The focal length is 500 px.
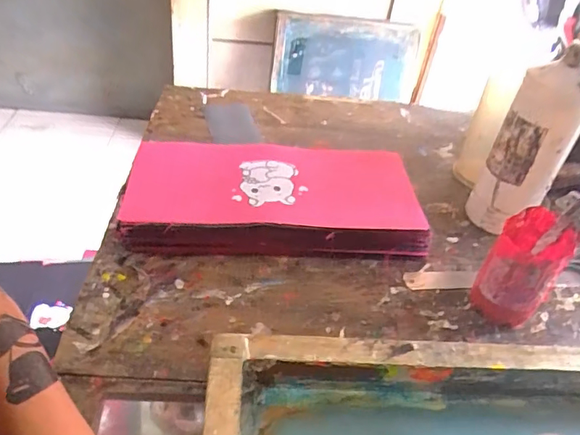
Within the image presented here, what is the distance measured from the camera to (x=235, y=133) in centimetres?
81.6

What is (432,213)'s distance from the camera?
68.6 cm

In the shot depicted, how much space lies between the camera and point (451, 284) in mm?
585

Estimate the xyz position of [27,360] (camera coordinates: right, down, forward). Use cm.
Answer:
(-17.2, 9.4, 31.7)

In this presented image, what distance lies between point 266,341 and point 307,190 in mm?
228

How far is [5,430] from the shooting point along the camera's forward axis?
0.295 m

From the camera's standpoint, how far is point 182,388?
44.7cm

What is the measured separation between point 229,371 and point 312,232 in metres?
0.204

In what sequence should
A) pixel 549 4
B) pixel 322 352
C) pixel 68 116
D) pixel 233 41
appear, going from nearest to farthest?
pixel 322 352 < pixel 233 41 < pixel 68 116 < pixel 549 4

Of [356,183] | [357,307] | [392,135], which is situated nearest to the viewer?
[357,307]

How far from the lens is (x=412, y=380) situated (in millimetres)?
456

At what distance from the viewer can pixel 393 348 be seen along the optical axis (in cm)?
45.8

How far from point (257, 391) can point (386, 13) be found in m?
1.324

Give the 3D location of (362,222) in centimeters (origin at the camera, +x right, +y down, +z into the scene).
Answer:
(8.2, 0.7, 57.2)

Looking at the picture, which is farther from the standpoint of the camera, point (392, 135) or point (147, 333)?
point (392, 135)

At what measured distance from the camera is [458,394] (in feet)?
1.545

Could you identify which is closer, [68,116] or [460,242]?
[460,242]

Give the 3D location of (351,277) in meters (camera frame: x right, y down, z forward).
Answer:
(0.070, 0.068, 0.570)

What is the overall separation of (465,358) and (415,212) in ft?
0.611

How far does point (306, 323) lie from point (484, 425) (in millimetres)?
190

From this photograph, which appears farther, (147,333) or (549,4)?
(549,4)

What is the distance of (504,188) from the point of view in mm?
620

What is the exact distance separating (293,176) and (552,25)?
2.344 m
